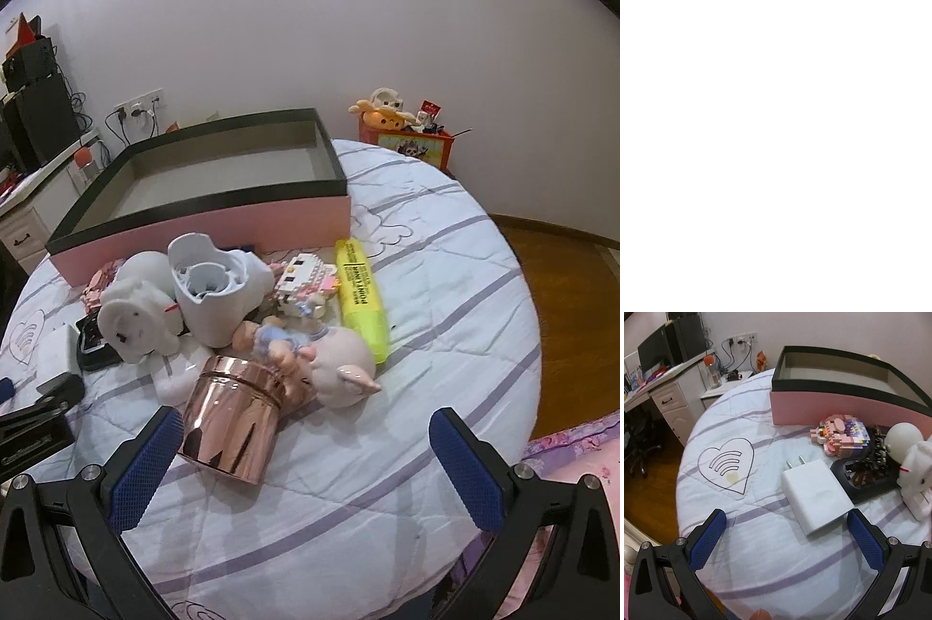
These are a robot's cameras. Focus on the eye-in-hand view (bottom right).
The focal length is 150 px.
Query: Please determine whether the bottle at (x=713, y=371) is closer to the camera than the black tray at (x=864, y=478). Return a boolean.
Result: false
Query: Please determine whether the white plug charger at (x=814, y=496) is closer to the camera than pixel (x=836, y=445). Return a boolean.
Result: true
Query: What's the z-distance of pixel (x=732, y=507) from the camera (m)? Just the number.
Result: 0.117
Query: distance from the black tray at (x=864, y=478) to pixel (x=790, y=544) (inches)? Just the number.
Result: 3.4
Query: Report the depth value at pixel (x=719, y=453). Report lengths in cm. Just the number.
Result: 15.2
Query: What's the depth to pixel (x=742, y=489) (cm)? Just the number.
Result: 12.6
